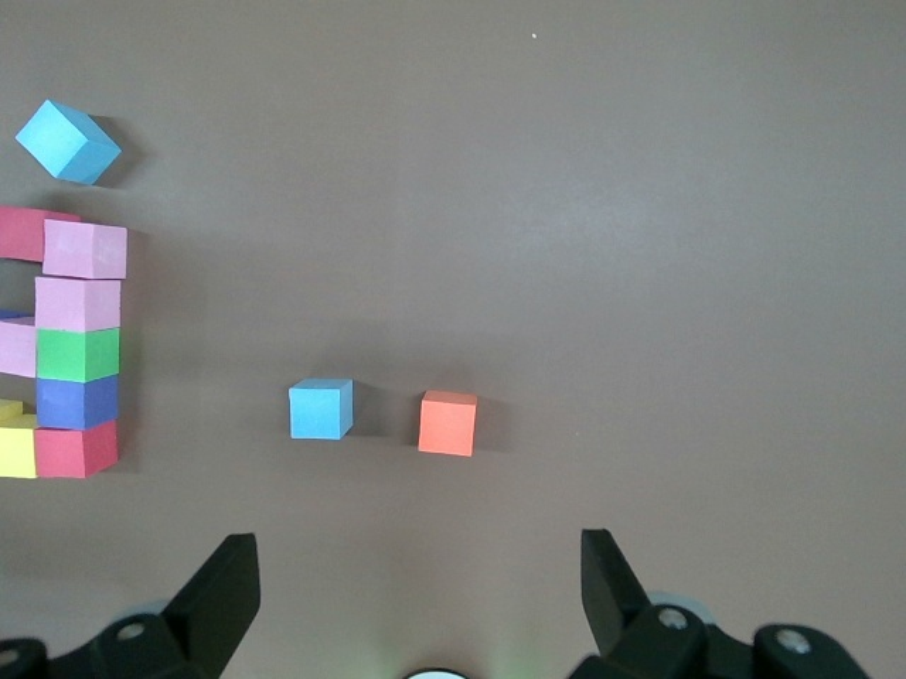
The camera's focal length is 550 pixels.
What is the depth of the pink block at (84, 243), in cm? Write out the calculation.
True size ≈ 6.3 cm
Endpoints: (82, 278), (86, 224)
Apparent size = √((86 - 82)² + (278 - 224)²) = 54 px
Distance = focal length · true size / apparent size = 550 · 6.3 / 54 = 64.2 cm
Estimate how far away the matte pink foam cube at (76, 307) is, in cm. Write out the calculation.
True size ≈ 5.9 cm
Endpoints: (76, 331), (78, 280)
Apparent size = √((78 - 76)² + (331 - 280)²) = 51 px
Distance = focal length · true size / apparent size = 550 · 5.9 / 51 = 63.6 cm
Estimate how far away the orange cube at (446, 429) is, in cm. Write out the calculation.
True size ≈ 7.0 cm
Endpoints: (445, 453), (450, 392)
Apparent size = √((450 - 445)² + (453 - 392)²) = 61 px
Distance = focal length · true size / apparent size = 550 · 7.0 / 61 = 63.1 cm
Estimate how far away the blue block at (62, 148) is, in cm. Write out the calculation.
True size ≈ 7.7 cm
Endpoints: (44, 167), (91, 120)
Apparent size = √((91 - 44)² + (167 - 120)²) = 66 px
Distance = focal length · true size / apparent size = 550 · 7.7 / 66 = 64.2 cm
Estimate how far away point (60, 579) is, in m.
0.74
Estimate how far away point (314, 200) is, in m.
0.66
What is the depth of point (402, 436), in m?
0.69
